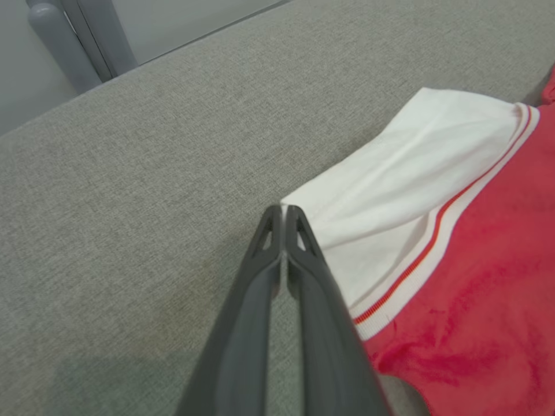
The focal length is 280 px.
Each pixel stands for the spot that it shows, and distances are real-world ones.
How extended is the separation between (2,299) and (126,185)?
74mm

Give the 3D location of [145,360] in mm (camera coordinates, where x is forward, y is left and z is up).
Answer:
(123, 58, -67)

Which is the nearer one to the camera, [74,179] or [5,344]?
[5,344]

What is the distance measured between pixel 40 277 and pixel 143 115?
0.338ft

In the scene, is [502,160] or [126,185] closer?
[126,185]

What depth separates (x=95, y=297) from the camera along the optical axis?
127 millimetres

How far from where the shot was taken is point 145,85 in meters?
0.18

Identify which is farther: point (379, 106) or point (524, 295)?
point (379, 106)

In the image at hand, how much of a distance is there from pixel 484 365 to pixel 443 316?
0.087ft

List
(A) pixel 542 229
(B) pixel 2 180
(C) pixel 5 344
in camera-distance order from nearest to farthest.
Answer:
(C) pixel 5 344 < (B) pixel 2 180 < (A) pixel 542 229

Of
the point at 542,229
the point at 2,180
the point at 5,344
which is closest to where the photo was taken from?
the point at 5,344

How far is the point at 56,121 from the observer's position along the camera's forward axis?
0.17 metres

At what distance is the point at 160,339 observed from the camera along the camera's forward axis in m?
0.13

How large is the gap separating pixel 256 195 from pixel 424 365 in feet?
0.38

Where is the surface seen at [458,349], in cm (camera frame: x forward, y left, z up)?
(13.4, -8.6, -6.8)

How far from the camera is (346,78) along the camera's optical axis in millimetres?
200

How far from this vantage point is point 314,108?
185 mm

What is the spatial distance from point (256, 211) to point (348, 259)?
0.06 m

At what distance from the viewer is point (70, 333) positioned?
121 mm

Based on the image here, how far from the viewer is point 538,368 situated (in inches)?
5.24

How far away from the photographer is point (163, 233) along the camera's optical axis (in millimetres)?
142

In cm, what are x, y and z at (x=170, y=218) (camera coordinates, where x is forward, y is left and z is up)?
(14.5, 5.5, -0.5)

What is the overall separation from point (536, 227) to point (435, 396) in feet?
0.40
